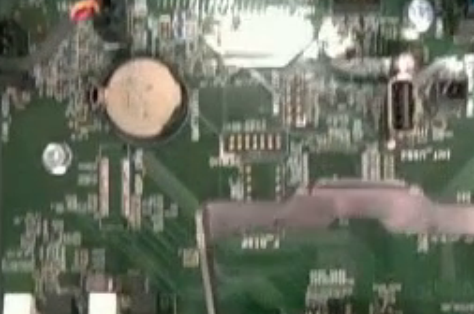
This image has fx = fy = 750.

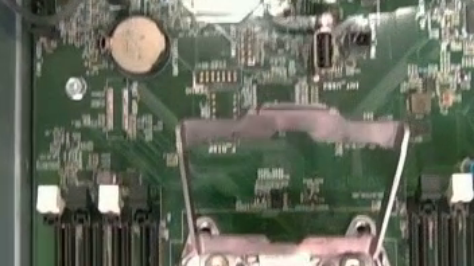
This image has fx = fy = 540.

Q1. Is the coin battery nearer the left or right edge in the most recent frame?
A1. left

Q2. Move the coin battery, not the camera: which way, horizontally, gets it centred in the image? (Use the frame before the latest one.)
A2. right

